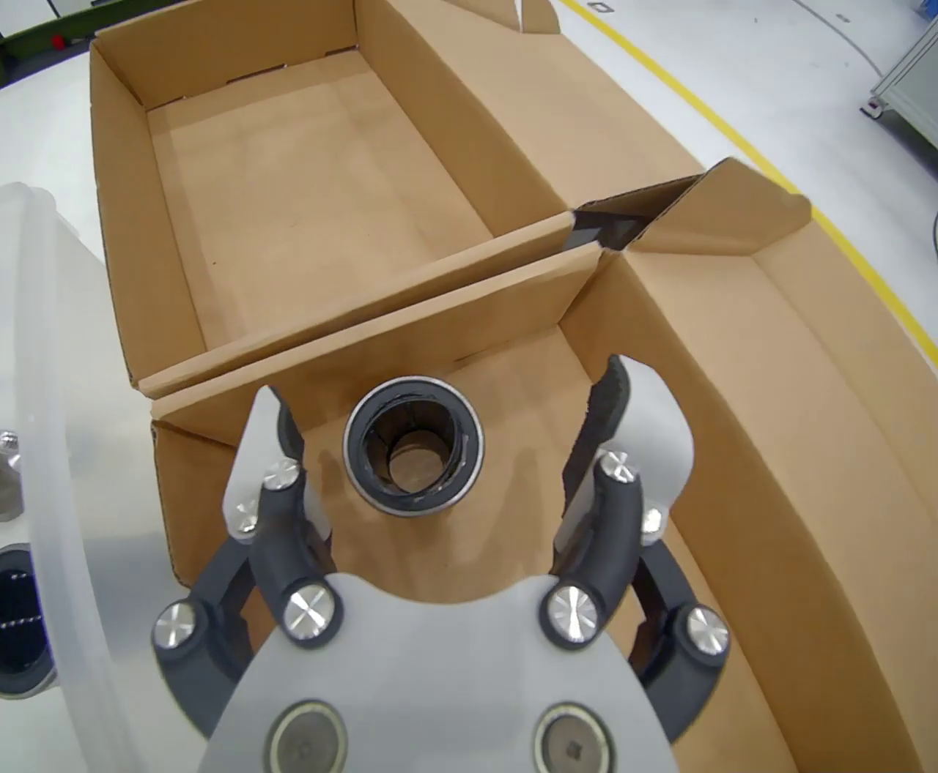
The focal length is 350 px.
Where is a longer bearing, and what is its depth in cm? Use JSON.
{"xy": [405, 414], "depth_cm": 14.7}
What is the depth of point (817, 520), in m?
0.133
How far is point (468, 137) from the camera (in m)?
0.227
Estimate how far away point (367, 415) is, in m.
0.131
